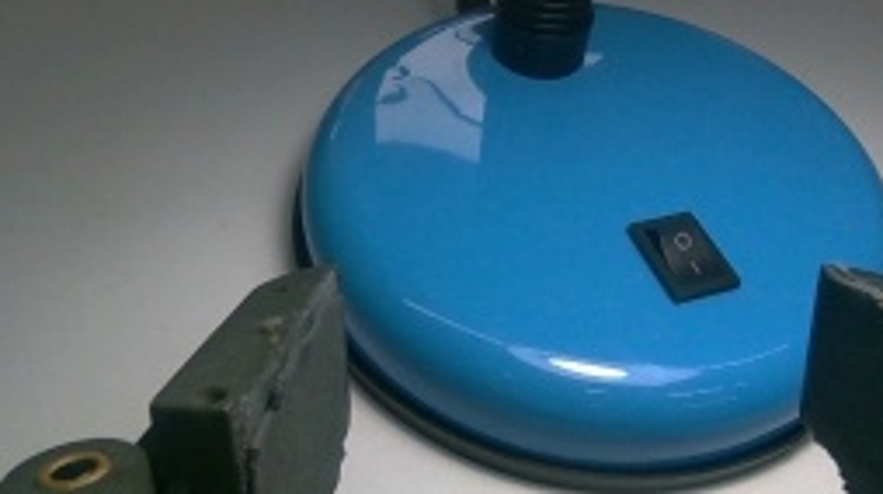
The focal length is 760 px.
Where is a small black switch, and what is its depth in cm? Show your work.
Location: (693, 269)
Edge pixels: (657, 220), (710, 294)
Span in pixels = sqrt((710 - 657)**2 + (294 - 220)**2) = 91 px
Actual span ~ 1.9 cm
Distance = focal length * actual span / span in pixels = 760 * 1.9 / 91 = 15.9 cm
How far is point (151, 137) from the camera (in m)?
0.199
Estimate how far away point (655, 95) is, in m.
0.184
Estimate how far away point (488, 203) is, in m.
0.158
